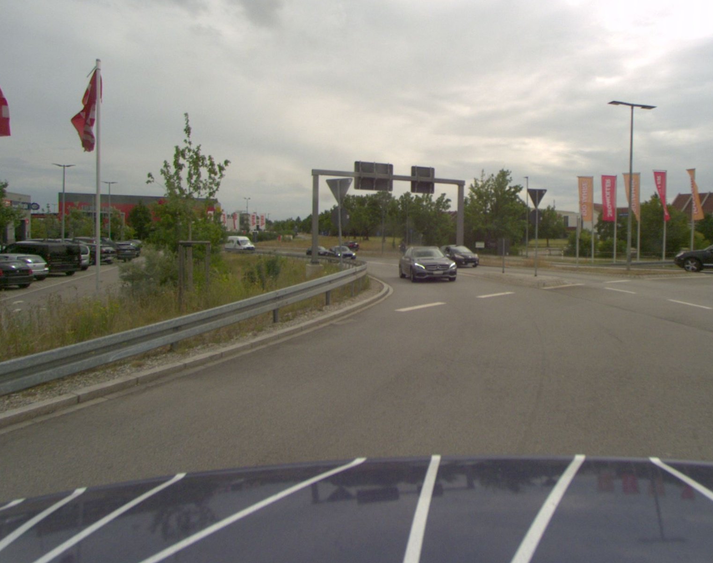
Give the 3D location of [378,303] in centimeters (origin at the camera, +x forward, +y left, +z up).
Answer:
(1113, -65, -55)

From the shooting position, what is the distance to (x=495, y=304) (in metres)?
10.3

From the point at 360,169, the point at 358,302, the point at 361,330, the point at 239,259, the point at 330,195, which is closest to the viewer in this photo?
the point at 361,330

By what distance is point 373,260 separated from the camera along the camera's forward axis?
142 feet

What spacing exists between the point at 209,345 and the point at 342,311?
3206 mm

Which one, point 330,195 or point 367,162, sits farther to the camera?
point 367,162

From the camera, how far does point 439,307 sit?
10109 mm

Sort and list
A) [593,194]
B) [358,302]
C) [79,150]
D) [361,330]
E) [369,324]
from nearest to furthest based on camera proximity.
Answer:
1. [361,330]
2. [369,324]
3. [358,302]
4. [79,150]
5. [593,194]

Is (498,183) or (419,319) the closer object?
(419,319)

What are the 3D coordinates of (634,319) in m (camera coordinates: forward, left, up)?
(7.80, -5.61, -0.81)

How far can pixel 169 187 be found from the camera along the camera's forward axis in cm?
1079

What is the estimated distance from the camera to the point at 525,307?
9.78 m

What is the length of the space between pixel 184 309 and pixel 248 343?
450 centimetres

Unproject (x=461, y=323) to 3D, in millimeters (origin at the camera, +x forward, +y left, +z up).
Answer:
(8110, -2080, -816)

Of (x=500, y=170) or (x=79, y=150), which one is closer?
(x=79, y=150)

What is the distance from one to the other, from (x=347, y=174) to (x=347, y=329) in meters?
24.4

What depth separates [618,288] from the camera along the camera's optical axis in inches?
510

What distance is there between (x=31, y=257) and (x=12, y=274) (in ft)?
13.1

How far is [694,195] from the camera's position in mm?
27848

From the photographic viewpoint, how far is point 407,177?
31.9 m

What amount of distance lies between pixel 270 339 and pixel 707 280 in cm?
1753

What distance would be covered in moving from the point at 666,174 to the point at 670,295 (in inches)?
1019

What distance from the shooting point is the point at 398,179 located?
31.8m
